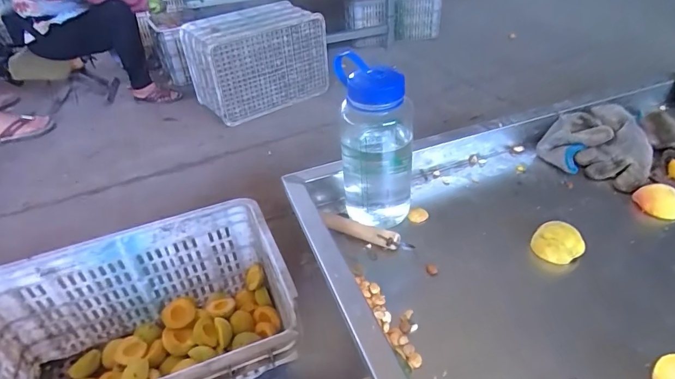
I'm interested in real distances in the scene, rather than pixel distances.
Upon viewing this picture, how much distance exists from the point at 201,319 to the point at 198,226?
0.647 feet

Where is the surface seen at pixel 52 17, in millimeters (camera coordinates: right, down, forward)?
(-1109, -672, 1596)

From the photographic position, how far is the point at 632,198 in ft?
1.911

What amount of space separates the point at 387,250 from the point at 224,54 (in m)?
1.208

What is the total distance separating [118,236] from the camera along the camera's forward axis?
779 mm

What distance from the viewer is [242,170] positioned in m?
1.446

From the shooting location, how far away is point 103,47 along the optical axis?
1726 mm

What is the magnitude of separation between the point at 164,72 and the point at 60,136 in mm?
573

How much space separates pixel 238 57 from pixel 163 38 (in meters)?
0.596

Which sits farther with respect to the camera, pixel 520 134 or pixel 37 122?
pixel 37 122

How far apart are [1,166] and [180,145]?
2.159 ft

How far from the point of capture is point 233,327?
0.837 meters

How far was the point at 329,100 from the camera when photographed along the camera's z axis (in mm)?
1750

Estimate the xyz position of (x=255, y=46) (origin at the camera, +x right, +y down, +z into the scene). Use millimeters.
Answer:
(-304, -534, 1530)

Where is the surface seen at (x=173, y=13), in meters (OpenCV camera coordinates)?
(-0.796, -0.851, 1.985)

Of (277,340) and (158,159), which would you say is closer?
(277,340)

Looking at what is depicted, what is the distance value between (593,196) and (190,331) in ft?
2.581

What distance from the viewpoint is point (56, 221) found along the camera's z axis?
131.1 cm

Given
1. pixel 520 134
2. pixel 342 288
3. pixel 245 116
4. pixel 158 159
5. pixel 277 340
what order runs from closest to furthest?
pixel 342 288
pixel 277 340
pixel 520 134
pixel 158 159
pixel 245 116

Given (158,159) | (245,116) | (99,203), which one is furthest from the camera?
(245,116)

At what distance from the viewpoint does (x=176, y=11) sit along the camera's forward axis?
197.0 centimetres

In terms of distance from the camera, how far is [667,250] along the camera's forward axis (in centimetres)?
50.7

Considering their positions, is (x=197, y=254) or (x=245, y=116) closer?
(x=197, y=254)
